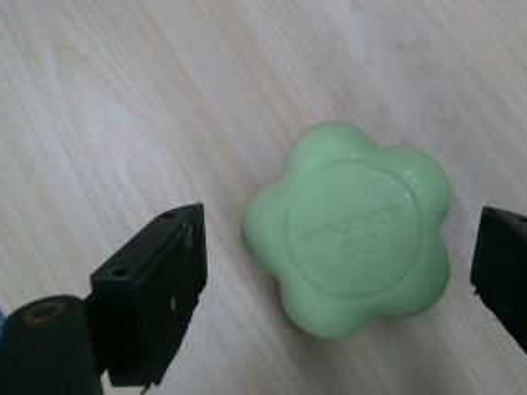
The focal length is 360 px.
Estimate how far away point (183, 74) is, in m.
0.138
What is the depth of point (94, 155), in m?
0.136
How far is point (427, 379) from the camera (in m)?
0.133
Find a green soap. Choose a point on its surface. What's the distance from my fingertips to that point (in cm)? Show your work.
Where the fingertips would meet: at (332, 218), depth: about 11.2 cm
Green soap: at (341, 223), depth: about 10.0 cm
Ahead = object depth - fingertip depth = 10.0 - 11.2 = -1.2 cm
Right of the fingertips: about 0.2 cm
Down from the fingertips: about 0.1 cm
Distance = sqrt(ahead^2 + right^2 + down^2) = sqrt((-1.2)^2 + 0.2^2 + 0.1^2) = 1.2 cm
